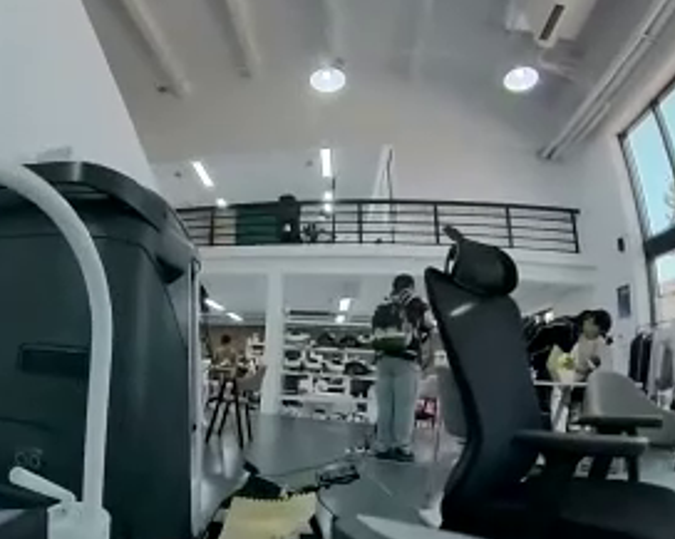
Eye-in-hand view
the toothbrush at (261, 535) distance from viewpoint	0.15 m.
the spot at pixel (281, 232) depth	5.64 m.
the spot at pixel (80, 98) distance from lens	2.03 m.
depth excess of the spot at pixel (341, 180) over the spot at pixel (418, 391)	2.94 m.
the spot at pixel (341, 90) z-depth	5.67 m.
depth reading for the spot at pixel (6, 433)	0.38 m.
